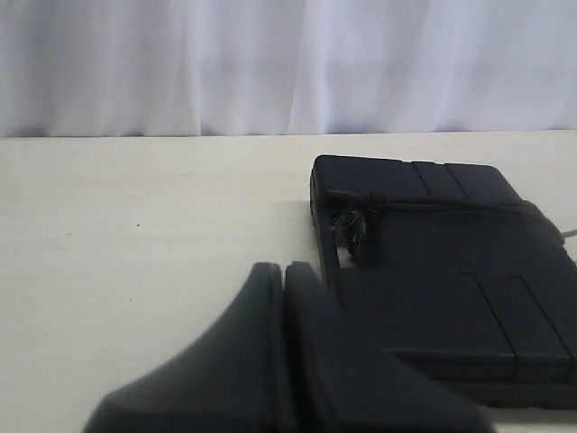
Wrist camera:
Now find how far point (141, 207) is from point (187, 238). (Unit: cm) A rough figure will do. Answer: 8
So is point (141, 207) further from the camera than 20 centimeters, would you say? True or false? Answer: true
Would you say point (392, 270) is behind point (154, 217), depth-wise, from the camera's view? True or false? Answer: false
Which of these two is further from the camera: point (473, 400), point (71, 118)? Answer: point (71, 118)
